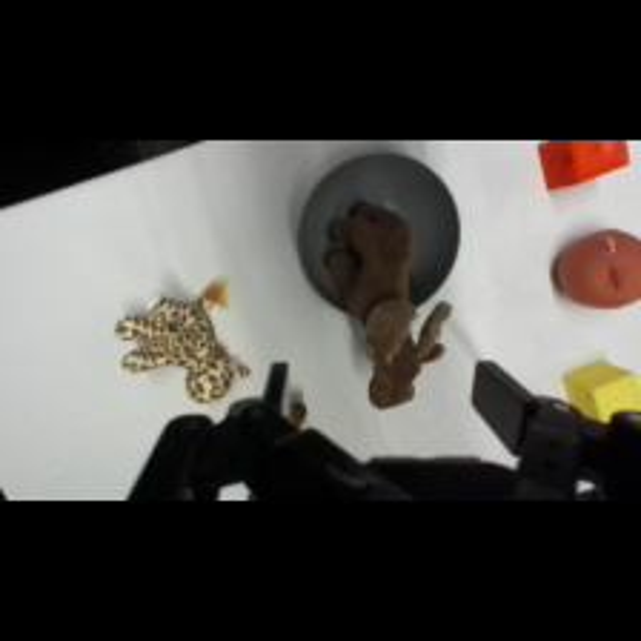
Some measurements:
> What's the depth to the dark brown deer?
14.2 inches
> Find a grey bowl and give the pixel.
(430, 201)
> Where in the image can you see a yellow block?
(602, 390)
